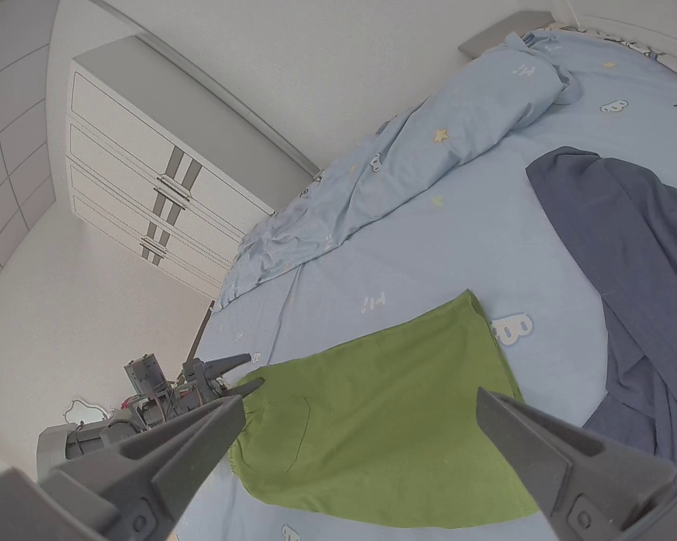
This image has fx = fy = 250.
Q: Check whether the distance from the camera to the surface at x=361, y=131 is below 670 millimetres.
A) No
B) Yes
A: A) No
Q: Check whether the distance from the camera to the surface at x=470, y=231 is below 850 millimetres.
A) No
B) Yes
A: B) Yes
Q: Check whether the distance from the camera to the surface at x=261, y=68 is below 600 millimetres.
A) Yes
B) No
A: B) No
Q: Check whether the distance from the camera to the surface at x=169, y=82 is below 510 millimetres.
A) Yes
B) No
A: B) No
